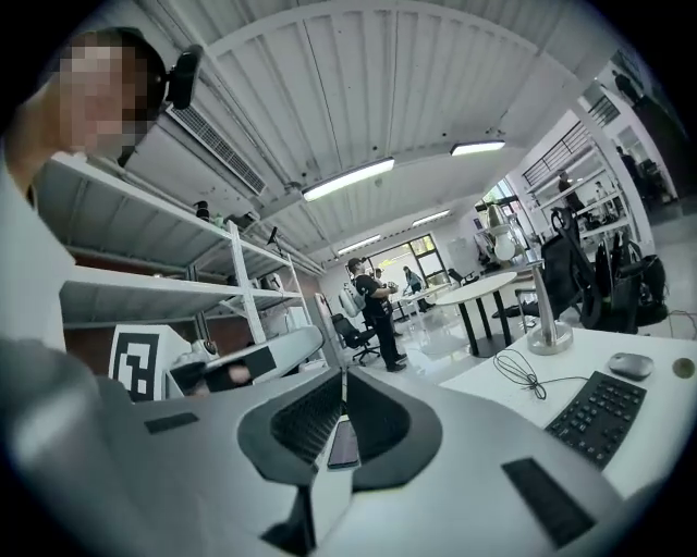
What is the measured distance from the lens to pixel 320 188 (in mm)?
1794

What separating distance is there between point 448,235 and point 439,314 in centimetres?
251.7

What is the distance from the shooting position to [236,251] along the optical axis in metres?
1.06

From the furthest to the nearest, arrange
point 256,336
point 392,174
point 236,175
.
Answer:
point 392,174
point 236,175
point 256,336

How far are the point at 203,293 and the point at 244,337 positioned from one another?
110.9cm

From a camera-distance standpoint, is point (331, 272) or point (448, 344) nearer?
point (448, 344)

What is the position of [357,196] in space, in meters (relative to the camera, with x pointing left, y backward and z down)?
(-0.210, -2.850, -1.660)

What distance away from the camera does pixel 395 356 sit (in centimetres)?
226.8

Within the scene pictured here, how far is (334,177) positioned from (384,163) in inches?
25.46

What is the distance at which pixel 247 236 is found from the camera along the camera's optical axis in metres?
2.02

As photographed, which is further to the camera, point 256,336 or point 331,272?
point 331,272

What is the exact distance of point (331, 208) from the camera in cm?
294.0

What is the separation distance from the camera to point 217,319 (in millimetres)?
1324

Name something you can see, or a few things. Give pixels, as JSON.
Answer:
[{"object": "mouse", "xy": [632, 366]}]

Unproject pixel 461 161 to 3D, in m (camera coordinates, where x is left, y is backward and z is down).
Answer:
(-2.281, -2.424, -2.464)

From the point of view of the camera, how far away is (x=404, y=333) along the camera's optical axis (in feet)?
12.09

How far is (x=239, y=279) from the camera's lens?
1006mm

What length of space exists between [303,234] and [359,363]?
288.6 centimetres
